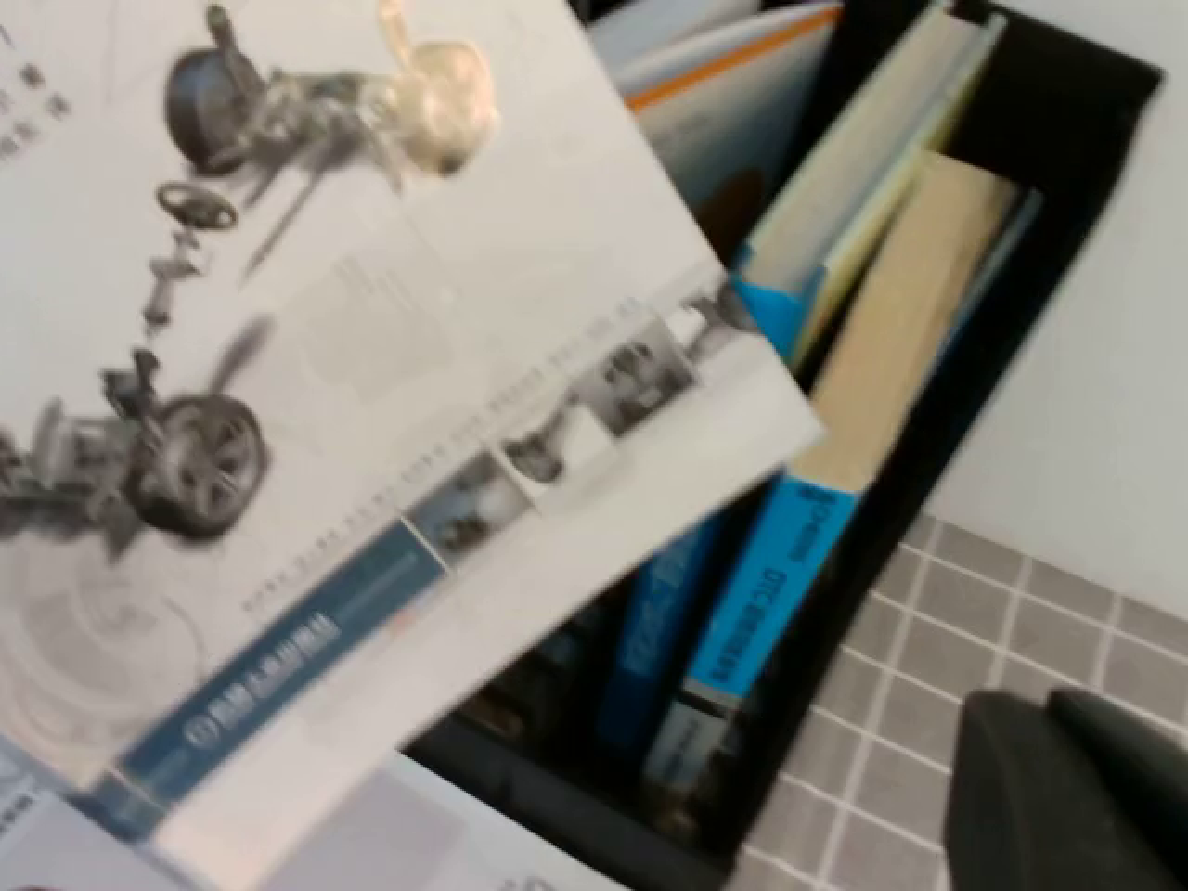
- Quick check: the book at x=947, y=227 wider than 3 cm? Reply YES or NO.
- NO
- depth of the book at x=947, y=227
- Somewhere near 14.4 in.
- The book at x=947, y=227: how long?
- Estimated 10.0 in.
